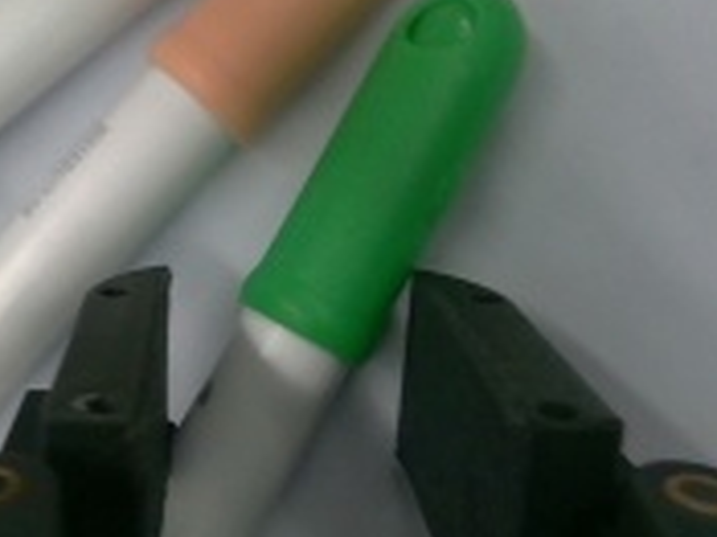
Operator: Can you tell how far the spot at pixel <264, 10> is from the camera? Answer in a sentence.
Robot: The spot at pixel <264, 10> lies at roughly 10.7 cm from the camera.
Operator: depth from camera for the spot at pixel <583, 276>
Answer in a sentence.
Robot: From where the picture was taken, the spot at pixel <583, 276> is about 11.6 cm away.
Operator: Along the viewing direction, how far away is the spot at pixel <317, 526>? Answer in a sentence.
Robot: From the viewpoint of this photo, the spot at pixel <317, 526> is 11.2 cm away.
